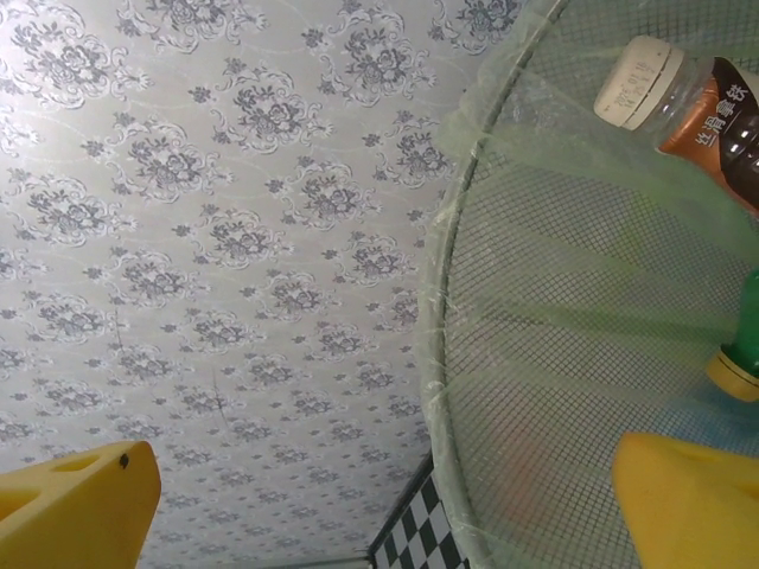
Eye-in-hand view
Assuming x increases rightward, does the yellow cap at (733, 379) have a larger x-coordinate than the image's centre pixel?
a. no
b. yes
b
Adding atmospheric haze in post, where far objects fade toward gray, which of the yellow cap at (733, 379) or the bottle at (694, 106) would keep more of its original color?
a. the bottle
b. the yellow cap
a
